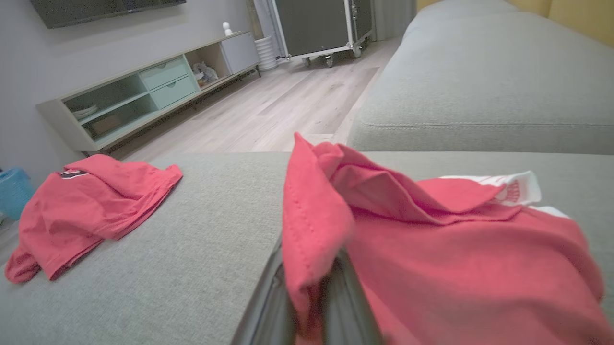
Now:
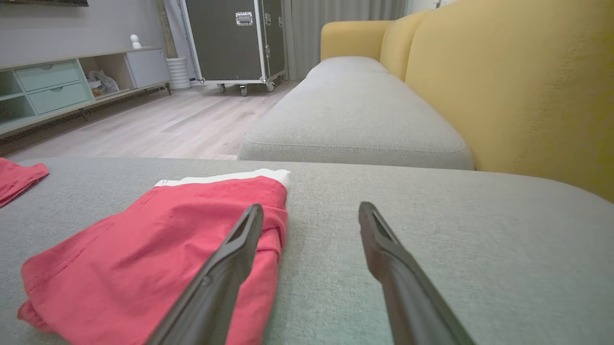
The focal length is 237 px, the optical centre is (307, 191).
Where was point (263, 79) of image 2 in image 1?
[350, 45]
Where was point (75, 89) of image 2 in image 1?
[184, 82]
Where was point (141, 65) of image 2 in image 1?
[234, 51]
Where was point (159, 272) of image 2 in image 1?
out of view
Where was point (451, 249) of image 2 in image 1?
out of view
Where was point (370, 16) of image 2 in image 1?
out of view
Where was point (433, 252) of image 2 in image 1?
out of view
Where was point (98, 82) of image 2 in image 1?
[201, 74]
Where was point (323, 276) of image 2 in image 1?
out of view
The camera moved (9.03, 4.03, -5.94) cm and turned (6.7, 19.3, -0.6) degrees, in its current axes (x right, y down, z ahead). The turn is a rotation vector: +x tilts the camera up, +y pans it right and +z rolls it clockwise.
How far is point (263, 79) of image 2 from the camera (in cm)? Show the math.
In image 1: (350, 45)
Lens distortion: small
Corrected for the turn = (350, 45) rotated by (-6.7, -19.3, 0.6) degrees = (270, 81)
Shift in x = 270 − 263 = 7 px, too small to triangulate
Depth by eye ≈ 238.6 cm
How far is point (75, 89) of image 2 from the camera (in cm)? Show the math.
In image 1: (184, 82)
Lens distortion: too large to triangulate
Depth by eye ≈ 168.4 cm
